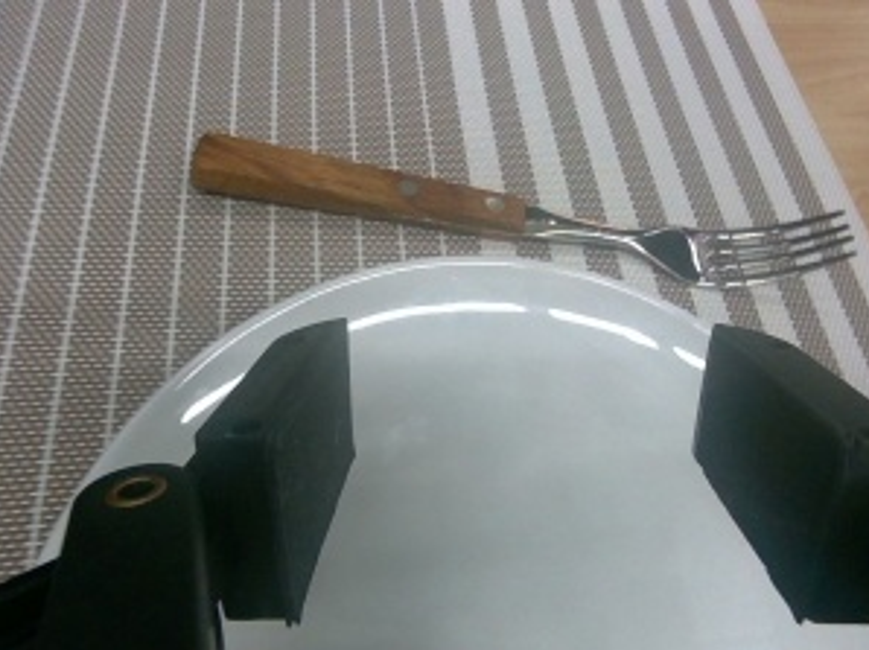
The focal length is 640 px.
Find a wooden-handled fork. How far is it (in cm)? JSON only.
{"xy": [435, 205], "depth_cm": 19.0}
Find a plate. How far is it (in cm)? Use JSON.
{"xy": [508, 569], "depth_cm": 15.5}
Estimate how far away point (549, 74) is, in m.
0.241
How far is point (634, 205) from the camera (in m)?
0.219
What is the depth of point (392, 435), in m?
0.162
